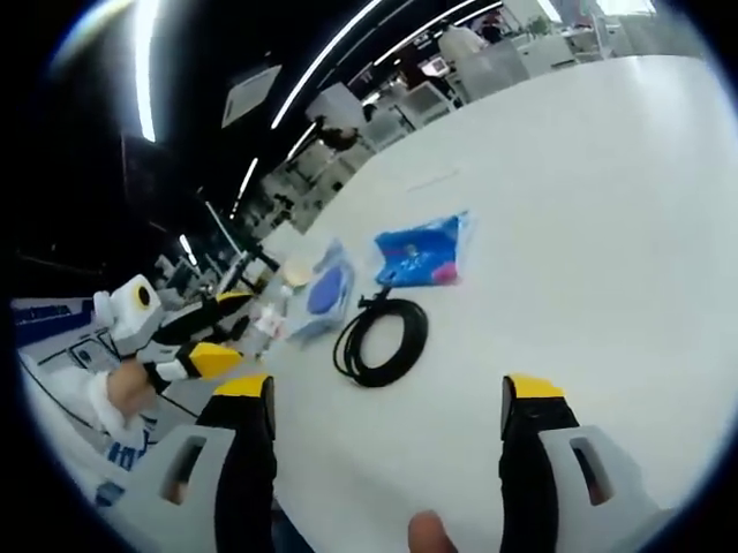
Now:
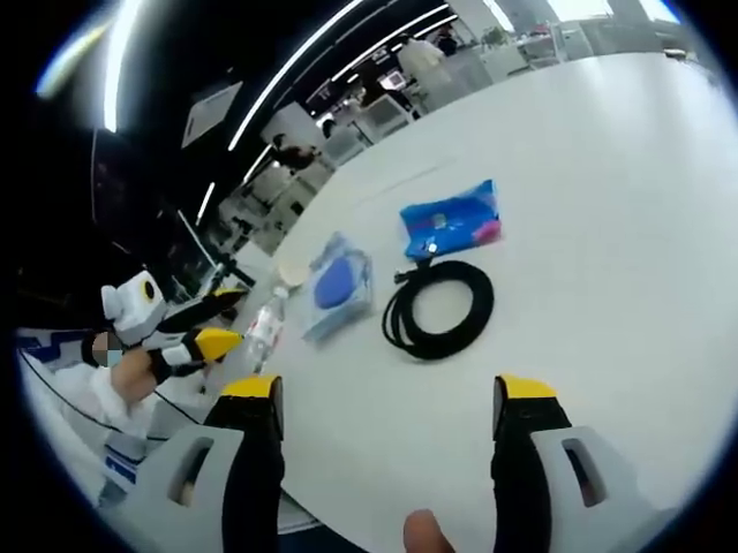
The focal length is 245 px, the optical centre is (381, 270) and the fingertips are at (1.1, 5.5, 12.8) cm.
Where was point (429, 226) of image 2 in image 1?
[401, 254]
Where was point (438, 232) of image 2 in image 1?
[406, 263]
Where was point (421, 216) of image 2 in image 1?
[395, 243]
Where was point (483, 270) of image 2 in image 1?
[425, 311]
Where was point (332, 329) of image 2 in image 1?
[312, 335]
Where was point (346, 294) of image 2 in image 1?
[329, 304]
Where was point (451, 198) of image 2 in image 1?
[423, 229]
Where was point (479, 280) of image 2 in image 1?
[414, 325]
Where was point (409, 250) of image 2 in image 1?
[380, 276]
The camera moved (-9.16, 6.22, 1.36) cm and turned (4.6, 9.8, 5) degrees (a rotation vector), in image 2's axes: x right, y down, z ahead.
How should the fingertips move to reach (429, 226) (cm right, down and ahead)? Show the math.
Same point in image 1: (401, 254)
Lens distortion: small
With the camera's turn undone = (401, 254) rotated by (-4.6, -9.8, -5) degrees = (358, 274)
Parallax in x = 358 - 429 = -71 px
Pixels from centre = 358 - 381 = -23 px
Depth = (focal length * move right - pixels from centre * move ahead) / parallax = (245 * (-9.16) - (-23) * 1.36) / (-71) = (-2244.2 - (-31.28)) / (-71) = -2212.92 / (-71) = 31.2 cm
Right of the camera ~ 6.2 cm
Down from the camera ~ -5.7 cm
From the fingertips = (right, down, depth) - fingertips = (6.2, -5.7, 31.2) - (1.1, 5.5, 12.8) = (5.1, -11.2, 18.4) cm
If I closed now, would that point be between the fingertips? no
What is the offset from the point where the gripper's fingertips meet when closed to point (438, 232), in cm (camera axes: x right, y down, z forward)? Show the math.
Same point in image 1: (406, 263)
Lens distortion: small
With the camera's turn undone = (406, 263) rotated by (-4.6, -9.8, -5) degrees = (364, 282)
Parallax in x = 364 - 438 = -74 px
Pixels from centre = 364 - 381 = -17 px
Depth = (focal length * move right - pixels from centre * move ahead) / parallax = (245 * (-9.16) - (-17) * 1.36) / (-74) = (-2244.2 - (-23.12)) / (-74) = -2221.08 / (-74) = 30.0 cm
Right of the camera ~ 7.1 cm
Down from the camera ~ -4.8 cm
From the fingertips = (right, down, depth) - fingertips = (7.1, -4.8, 30.0) - (1.1, 5.5, 12.8) = (6.0, -10.3, 17.2) cm
If I closed now, would that point be between the fingertips? no
